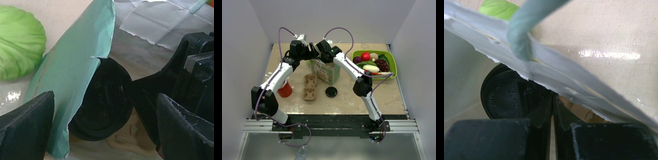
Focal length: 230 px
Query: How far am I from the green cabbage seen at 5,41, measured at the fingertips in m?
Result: Approximately 0.178 m.
